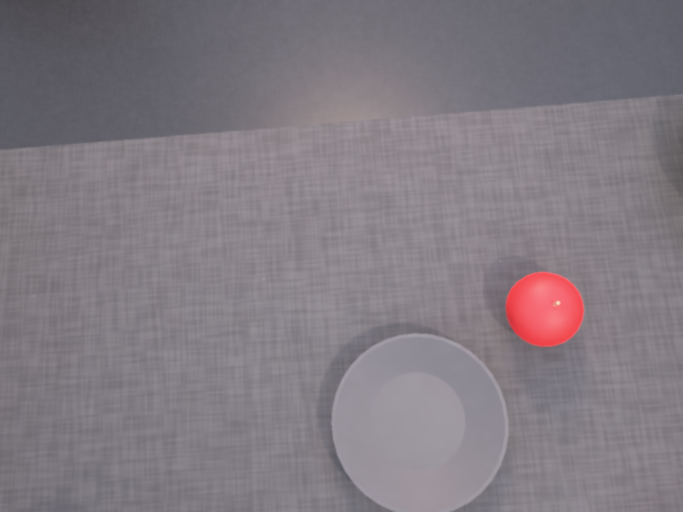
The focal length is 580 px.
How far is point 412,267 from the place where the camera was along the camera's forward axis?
1.774ft

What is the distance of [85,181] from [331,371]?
30.4 centimetres

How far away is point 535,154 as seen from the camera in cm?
55.9

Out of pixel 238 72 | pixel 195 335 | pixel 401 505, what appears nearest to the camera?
pixel 401 505

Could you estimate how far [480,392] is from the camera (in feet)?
1.639

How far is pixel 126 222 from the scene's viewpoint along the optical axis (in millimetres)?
563

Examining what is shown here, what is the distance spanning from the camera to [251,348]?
53.1cm

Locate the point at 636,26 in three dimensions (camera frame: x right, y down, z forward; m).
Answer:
(0.706, -0.550, 1.398)

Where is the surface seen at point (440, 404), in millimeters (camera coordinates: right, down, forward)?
(86, 130, 509)

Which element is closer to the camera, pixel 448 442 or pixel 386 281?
pixel 448 442

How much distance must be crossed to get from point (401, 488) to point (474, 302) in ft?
0.566

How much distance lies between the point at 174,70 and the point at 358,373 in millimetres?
1158

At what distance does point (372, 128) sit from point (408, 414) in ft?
0.892

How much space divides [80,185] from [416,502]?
42.9 centimetres

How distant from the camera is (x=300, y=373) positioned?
524 millimetres

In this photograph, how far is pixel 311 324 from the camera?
533mm

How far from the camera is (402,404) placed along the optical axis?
1.675ft

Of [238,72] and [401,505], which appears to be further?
[238,72]

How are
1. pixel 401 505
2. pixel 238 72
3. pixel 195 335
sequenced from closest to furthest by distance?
pixel 401 505, pixel 195 335, pixel 238 72

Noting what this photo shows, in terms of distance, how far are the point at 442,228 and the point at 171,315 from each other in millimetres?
265

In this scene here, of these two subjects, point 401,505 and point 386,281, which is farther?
point 386,281

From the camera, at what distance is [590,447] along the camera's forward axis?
1.640 ft

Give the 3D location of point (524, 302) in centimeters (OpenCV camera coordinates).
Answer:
(15.0, 3.8, 47.9)
